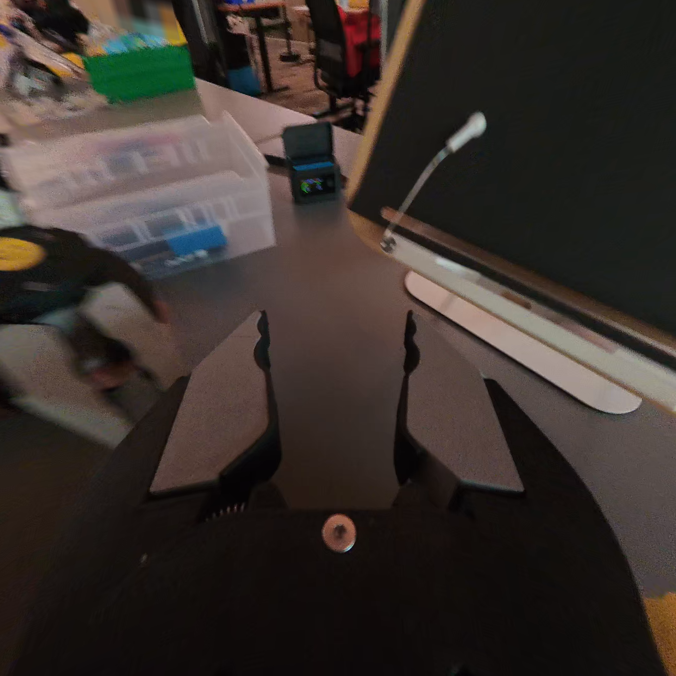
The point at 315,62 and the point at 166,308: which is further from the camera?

point at 315,62

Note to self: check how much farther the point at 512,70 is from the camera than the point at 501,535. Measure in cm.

11.5

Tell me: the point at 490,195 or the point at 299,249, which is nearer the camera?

point at 490,195

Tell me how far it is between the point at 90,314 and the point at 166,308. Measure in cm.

16.4

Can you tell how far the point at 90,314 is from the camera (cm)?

16.1

